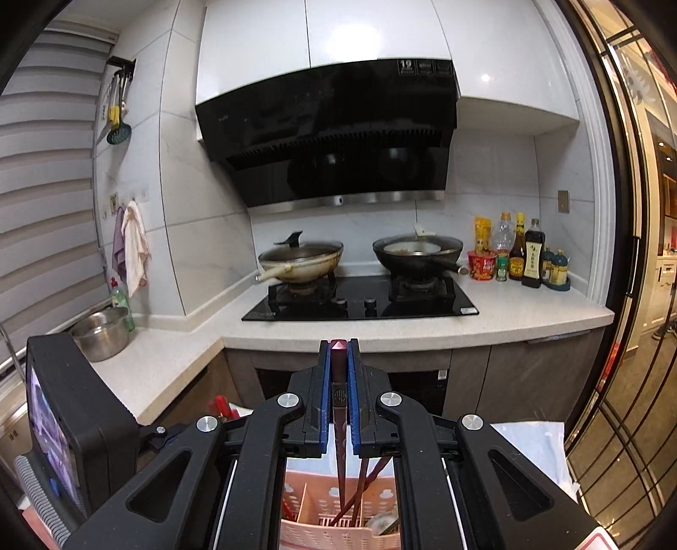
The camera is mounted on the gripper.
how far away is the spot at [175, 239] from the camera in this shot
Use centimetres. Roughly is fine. 72 centimetres
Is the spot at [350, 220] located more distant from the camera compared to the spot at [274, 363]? yes
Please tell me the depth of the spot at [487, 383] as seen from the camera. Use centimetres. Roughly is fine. 67 centimetres
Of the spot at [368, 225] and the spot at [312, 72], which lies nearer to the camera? the spot at [312, 72]
